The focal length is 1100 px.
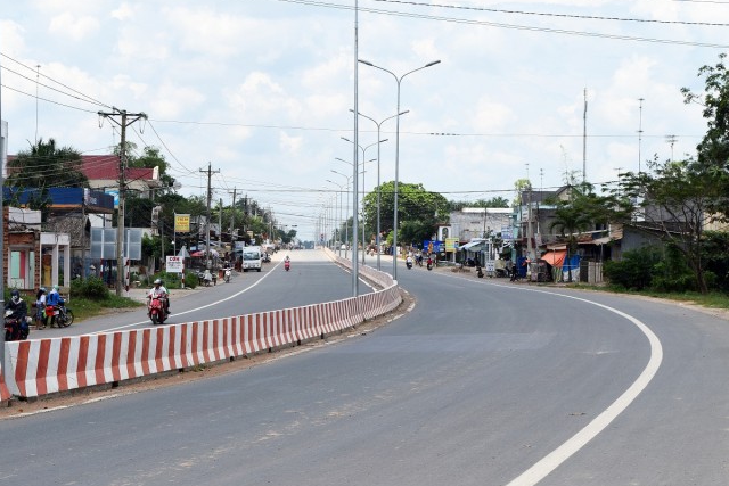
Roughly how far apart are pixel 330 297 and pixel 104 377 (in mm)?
35436

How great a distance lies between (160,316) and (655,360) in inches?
728

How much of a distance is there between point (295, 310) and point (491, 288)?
35853 millimetres

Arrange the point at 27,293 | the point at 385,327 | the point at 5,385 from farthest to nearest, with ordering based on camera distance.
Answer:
the point at 27,293 → the point at 385,327 → the point at 5,385

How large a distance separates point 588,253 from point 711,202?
2385 centimetres

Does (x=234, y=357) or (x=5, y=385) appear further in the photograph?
(x=234, y=357)

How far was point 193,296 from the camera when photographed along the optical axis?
196 feet

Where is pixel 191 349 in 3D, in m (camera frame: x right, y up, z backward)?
(-3.16, -1.96, -19.98)

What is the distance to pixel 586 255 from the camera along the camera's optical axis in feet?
255

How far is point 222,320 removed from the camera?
2147cm

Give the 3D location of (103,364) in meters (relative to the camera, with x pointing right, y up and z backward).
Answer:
(-4.01, -1.87, -16.70)

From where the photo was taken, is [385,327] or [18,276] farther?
[18,276]

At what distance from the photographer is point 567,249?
7644 centimetres

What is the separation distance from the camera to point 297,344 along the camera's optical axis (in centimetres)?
2602

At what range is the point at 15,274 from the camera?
1762 inches

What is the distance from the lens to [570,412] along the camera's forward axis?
42.6ft

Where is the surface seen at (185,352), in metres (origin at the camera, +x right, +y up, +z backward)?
(-3.23, -1.97, -19.66)

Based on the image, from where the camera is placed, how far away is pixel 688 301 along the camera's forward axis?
47.7 meters

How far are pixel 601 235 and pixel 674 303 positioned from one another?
2876 cm

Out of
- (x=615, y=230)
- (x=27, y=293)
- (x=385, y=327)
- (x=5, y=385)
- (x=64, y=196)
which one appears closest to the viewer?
(x=5, y=385)

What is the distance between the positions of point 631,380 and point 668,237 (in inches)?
1687

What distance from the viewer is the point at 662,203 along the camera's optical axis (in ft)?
184
